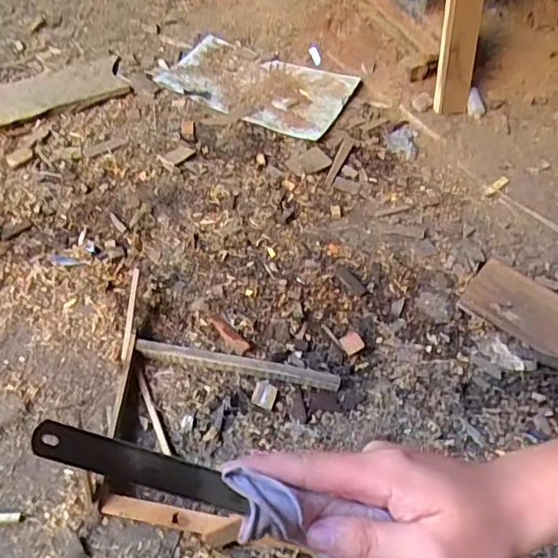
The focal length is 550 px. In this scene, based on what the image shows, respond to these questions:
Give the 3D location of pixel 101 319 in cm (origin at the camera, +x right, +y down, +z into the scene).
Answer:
(-36.3, 8.4, 112.4)

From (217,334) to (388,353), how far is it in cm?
35.1

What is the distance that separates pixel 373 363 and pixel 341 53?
1.159m

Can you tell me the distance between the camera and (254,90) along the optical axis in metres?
1.700

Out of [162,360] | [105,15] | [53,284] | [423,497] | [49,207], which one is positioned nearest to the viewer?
[423,497]

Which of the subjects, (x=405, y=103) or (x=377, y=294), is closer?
(x=377, y=294)

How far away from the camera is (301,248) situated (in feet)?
4.219

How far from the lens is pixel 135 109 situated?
1.578m

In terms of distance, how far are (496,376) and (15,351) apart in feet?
3.121

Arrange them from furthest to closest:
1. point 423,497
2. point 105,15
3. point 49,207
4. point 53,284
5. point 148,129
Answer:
point 105,15, point 148,129, point 49,207, point 53,284, point 423,497

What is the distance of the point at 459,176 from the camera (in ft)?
4.856

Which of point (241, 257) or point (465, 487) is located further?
point (241, 257)

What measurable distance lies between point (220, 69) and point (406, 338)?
110.2cm

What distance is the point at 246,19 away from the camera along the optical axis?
78.89 inches

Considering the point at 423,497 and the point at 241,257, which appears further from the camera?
the point at 241,257

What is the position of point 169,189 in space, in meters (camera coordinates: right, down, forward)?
(-0.276, -0.227, 1.389)

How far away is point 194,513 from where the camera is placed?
0.886 m

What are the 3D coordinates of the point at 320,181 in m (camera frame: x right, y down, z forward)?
(0.111, -0.260, 1.458)

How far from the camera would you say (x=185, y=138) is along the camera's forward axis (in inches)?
60.29

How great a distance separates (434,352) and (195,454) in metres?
0.517

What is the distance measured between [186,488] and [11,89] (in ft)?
5.308

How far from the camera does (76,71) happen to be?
169.2cm

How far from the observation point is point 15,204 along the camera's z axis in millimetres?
1310
